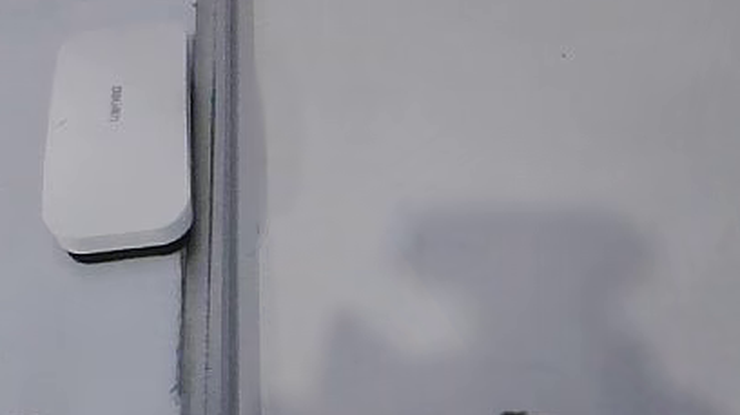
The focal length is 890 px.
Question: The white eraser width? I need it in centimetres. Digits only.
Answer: 6.0

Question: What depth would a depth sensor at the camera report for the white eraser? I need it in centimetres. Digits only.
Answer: 39.0

